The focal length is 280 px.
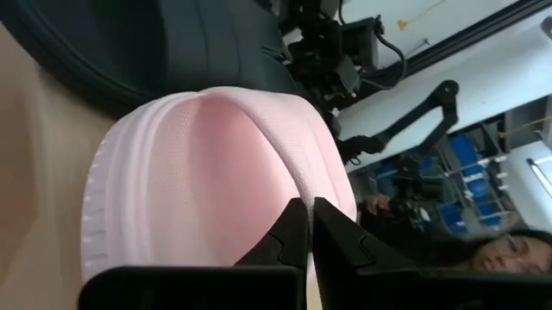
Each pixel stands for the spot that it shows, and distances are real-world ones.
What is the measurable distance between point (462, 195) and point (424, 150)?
3411 mm

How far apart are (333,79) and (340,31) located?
89 mm

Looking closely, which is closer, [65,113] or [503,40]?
[65,113]

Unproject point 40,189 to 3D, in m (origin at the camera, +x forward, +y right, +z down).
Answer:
(0.236, -0.203, 0.026)

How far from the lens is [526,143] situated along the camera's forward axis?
3394 millimetres

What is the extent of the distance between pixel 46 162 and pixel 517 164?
4.517 meters

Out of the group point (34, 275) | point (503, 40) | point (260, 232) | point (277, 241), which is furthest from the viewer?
point (503, 40)

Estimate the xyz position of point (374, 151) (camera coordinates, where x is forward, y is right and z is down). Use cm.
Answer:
(91.4, 31.6, -2.6)

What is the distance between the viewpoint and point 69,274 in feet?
0.753

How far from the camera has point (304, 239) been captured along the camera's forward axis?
68mm

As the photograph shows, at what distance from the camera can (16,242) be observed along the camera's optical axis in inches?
8.29

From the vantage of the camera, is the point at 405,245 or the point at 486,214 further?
the point at 486,214

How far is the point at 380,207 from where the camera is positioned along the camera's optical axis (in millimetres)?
912

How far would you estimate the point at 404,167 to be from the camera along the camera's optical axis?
0.865 m

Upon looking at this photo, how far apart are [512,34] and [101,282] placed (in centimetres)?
392.4

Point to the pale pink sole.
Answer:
(199, 173)

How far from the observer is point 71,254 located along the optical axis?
23.5 cm

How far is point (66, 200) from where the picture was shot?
249mm
